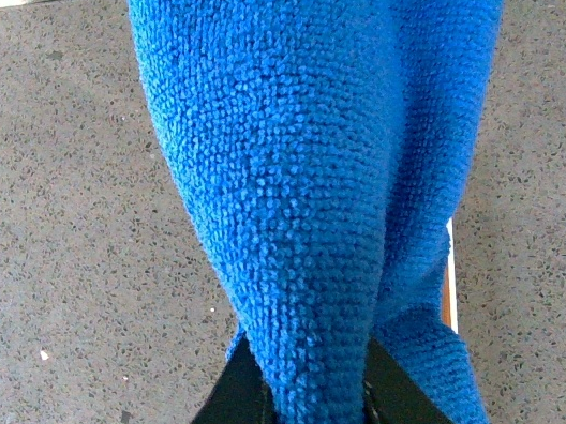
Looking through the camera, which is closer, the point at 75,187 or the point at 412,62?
the point at 412,62

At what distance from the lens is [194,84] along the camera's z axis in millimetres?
77

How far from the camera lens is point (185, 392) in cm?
24.5

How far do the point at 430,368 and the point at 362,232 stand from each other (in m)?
0.06

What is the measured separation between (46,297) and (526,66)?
1.056ft

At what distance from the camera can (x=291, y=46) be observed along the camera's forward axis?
7.5cm

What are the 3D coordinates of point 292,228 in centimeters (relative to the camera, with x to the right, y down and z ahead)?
(0.1, 0.3, 6.7)

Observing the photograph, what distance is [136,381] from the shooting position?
25.1 cm

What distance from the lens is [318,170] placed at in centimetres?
6.9

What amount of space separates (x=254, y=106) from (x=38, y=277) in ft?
0.86

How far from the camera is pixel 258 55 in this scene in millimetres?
75

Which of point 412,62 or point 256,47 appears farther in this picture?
point 412,62

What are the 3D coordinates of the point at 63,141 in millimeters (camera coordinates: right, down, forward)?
(-151, -48, 286)

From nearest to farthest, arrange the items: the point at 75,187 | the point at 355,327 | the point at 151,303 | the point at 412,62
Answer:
the point at 355,327 < the point at 412,62 < the point at 151,303 < the point at 75,187

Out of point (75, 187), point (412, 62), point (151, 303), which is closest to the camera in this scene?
point (412, 62)

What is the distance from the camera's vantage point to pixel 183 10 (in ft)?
0.26

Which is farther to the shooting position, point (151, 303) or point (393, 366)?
point (151, 303)

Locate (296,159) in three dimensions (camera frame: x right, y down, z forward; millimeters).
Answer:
(2, -9, 70)

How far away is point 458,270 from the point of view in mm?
233

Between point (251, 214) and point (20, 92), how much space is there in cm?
30.8

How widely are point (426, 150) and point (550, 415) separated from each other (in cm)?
18.7

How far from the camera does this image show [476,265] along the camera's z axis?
0.23 m
